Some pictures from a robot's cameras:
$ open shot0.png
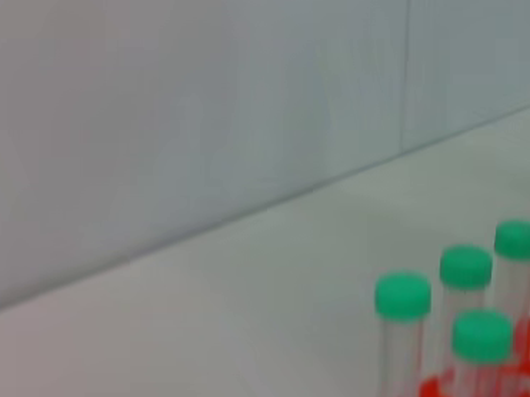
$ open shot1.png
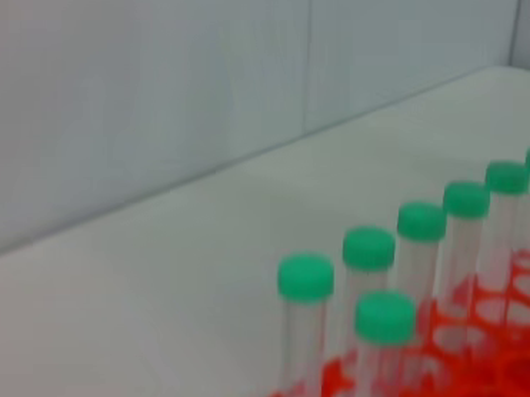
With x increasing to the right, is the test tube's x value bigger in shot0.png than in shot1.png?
yes
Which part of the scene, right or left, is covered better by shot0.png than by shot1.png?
left
